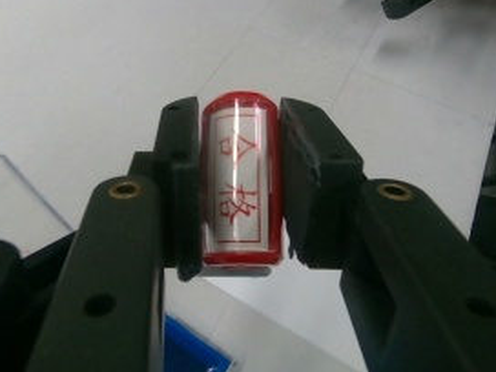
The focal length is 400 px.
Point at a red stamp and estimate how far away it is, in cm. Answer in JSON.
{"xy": [241, 179], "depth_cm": 10.3}
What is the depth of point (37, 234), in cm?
23.6
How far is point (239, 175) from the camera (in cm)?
10.3
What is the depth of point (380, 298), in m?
0.073
